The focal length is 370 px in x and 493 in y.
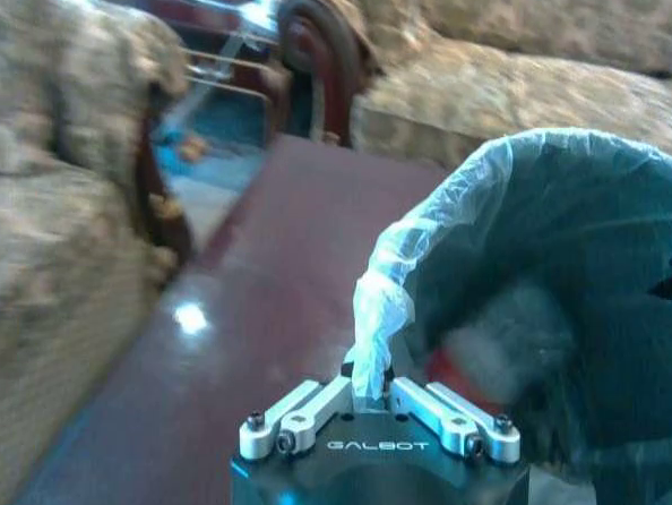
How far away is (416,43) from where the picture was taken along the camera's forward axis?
4.414ft

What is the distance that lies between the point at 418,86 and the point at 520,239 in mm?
1075

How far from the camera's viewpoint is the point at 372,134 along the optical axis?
123.1 centimetres

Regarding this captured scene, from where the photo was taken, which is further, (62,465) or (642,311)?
(62,465)

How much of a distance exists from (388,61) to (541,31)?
2.200 feet

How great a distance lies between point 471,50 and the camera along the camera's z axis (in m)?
1.425

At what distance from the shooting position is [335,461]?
119 millimetres

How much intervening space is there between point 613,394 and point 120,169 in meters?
1.048

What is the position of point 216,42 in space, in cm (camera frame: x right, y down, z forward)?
(-46.2, -61.4, 142.8)

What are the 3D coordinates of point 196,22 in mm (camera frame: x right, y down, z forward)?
(-550, -684, 1451)

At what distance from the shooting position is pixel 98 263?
0.894 m

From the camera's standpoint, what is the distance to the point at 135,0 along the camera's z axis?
161.7 cm

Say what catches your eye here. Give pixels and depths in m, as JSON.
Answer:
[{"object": "trash bin", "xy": [579, 304], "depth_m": 0.249}]

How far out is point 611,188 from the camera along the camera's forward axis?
8.05 inches

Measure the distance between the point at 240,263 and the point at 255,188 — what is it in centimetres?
17.8

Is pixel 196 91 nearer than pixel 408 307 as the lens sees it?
No

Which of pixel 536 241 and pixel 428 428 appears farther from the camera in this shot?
pixel 536 241

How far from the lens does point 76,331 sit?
2.946 ft
